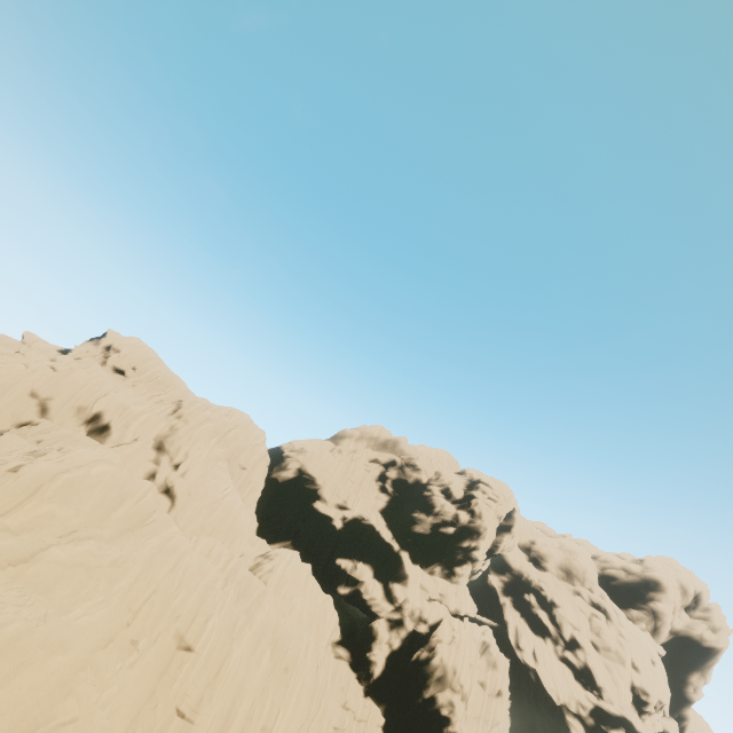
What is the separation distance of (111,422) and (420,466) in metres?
46.1

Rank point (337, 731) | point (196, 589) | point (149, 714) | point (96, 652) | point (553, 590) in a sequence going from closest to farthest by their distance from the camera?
point (96, 652)
point (149, 714)
point (196, 589)
point (337, 731)
point (553, 590)

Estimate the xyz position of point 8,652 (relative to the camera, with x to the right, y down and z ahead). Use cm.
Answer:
(-1071, 855, 1097)

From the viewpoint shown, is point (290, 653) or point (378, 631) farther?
point (378, 631)

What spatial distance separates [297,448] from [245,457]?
35.5ft

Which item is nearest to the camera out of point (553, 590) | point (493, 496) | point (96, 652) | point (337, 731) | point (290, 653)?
point (96, 652)

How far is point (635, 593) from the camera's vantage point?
74.5m

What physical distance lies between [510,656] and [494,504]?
71.0 ft

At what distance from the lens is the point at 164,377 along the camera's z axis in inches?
1896

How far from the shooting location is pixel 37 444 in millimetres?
27766

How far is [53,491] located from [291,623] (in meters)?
25.1

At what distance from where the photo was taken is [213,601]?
2488cm

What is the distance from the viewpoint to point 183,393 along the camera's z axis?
49.1 m

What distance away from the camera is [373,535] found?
52844mm

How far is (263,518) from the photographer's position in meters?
54.6

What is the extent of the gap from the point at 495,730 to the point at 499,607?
19502 millimetres

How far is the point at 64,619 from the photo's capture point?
48.2 feet

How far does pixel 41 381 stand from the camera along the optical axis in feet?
107

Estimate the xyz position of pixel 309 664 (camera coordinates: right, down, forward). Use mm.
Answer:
(-4670, 24575, 30188)

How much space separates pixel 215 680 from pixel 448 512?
39.8m

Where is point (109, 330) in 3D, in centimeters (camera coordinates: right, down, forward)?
(-3451, -484, 4919)

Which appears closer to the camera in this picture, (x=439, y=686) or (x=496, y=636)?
(x=439, y=686)

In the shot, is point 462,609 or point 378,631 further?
point 462,609
